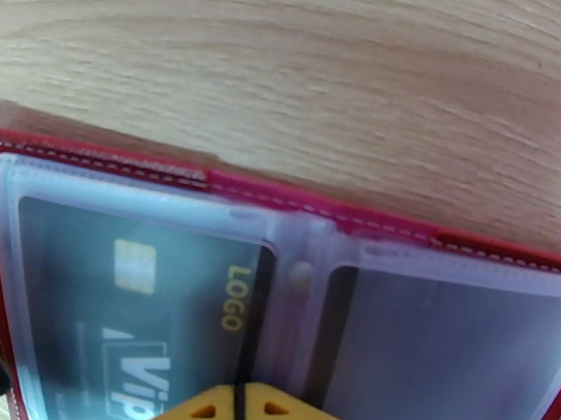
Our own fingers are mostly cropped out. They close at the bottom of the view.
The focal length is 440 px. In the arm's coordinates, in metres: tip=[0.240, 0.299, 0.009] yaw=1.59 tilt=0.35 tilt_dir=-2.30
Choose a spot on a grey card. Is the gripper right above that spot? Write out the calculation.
Grey card: pixel (449, 347)
Going straight down, the gripper lands at: (248, 394)
Offset right in the picture: about 0.041 m
Offset up in the picture: about 0.021 m
Picture right, in the arm's axes = (cos(yaw), sin(yaw)) = (cos(1.59), sin(1.59)) = (-0.019, 1.000)
Picture up, in the arm's axes = (-sin(yaw), cos(yaw)) = (-1.000, -0.019)
Move = offset right * picture right + offset up * picture up = 0.041 * (-0.019, 1.000) + 0.021 * (-1.000, -0.019) = (-0.022, 0.041) m
Goal = tip + move = (0.240, 0.299) + (-0.022, 0.041) = (0.218, 0.340) m
Length of the move = sqrt((-0.022)^2 + 0.041^2) = 0.047 m
Lined up (within 0.02 m)? 0.047 >= 0.02, so no
